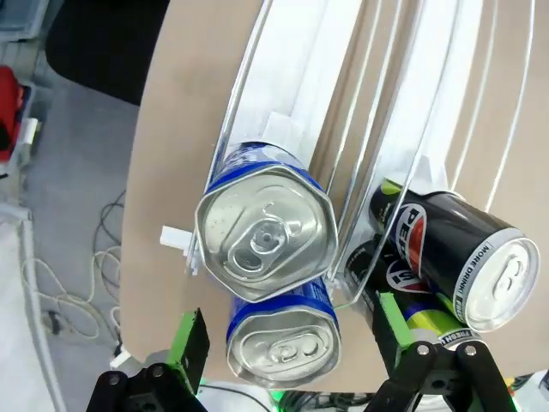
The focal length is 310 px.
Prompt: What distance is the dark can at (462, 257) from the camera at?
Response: 13.1 centimetres

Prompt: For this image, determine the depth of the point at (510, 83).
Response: 23.2 centimetres

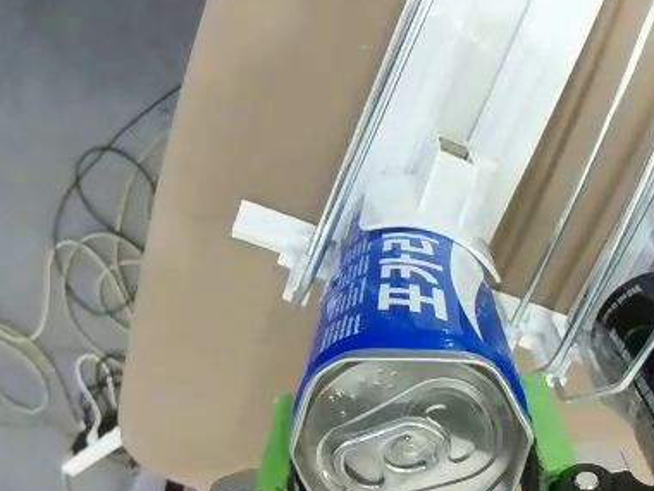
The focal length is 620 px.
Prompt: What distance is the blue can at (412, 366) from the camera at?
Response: 11.7 centimetres

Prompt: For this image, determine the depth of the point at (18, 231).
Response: 129.4 centimetres

